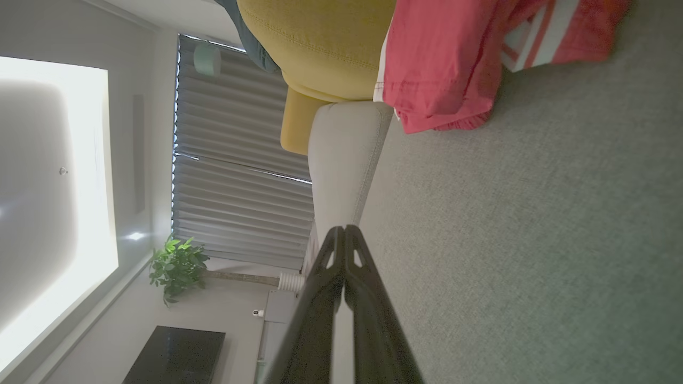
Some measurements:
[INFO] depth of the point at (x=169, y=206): 3.80 m
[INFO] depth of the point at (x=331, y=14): 0.43 m
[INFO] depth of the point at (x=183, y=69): 3.21 m
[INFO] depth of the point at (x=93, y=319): 2.71 m
